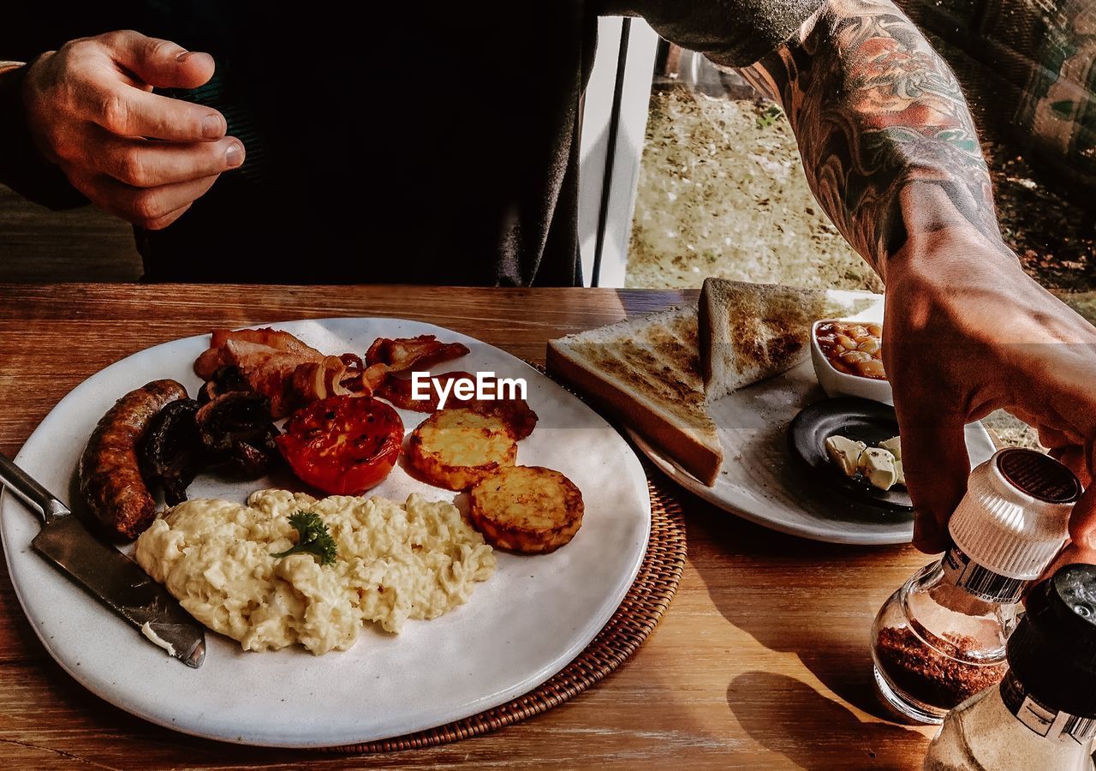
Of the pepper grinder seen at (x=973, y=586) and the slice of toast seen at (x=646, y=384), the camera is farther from the slice of toast.
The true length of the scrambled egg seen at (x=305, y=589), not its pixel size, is 14.3 centimeters.
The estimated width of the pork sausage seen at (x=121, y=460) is 2.6 centimeters.
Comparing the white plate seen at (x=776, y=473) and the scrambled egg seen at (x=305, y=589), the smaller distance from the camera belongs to the scrambled egg.
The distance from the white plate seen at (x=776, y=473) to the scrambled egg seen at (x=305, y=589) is 25.2 centimeters.
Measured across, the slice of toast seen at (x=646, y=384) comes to 10.1 centimeters.
